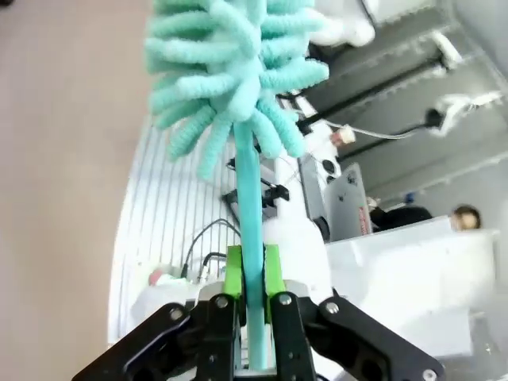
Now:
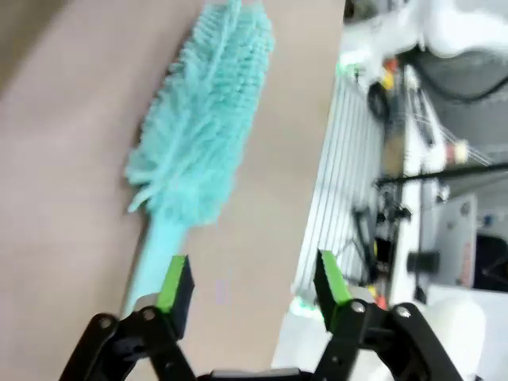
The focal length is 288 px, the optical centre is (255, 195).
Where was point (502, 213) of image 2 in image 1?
[422, 187]
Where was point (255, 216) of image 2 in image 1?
[75, 176]
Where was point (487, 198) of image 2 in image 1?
[405, 177]
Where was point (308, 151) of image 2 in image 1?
[127, 128]
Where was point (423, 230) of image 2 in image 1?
[312, 206]
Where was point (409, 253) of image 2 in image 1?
hidden
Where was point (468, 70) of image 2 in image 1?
[363, 66]
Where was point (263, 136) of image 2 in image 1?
[82, 119]
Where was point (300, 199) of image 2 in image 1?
[120, 165]
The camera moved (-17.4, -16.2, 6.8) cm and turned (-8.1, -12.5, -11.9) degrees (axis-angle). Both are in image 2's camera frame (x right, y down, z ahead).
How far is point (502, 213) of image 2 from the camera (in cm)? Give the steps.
Match in image 1: (422, 187)
Lens distortion: too large to triangulate
Estimated depth ≈ 185.9 cm
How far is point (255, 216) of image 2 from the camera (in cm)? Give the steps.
Match in image 1: (75, 176)
Lens distortion: too large to triangulate
Estimated depth ≈ 36.1 cm
